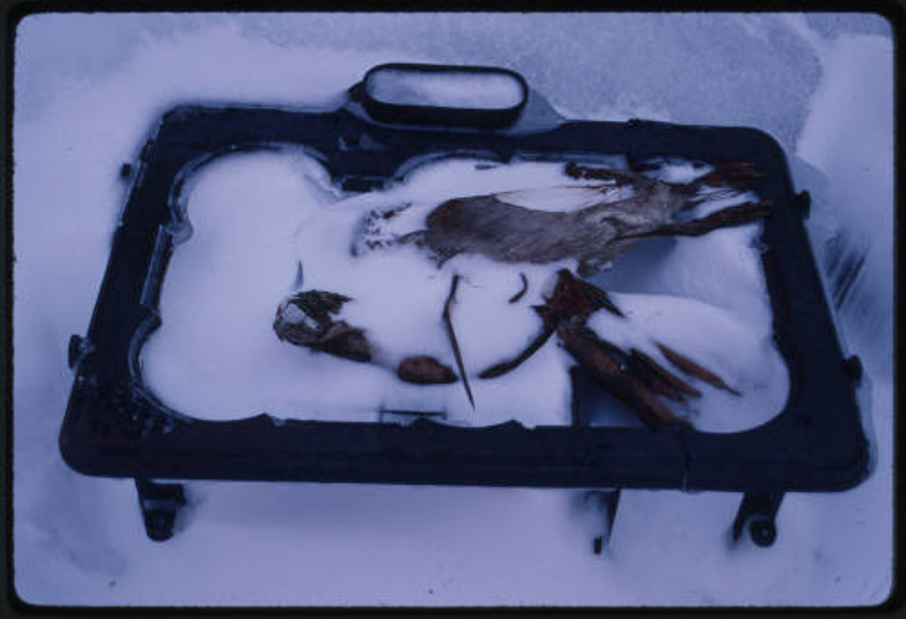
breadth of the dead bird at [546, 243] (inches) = 6.5
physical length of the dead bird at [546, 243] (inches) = 12.7
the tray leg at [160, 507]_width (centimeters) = 2.6
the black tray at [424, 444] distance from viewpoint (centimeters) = 71.9
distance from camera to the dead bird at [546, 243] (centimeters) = 82.7
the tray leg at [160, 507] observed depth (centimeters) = 77.9
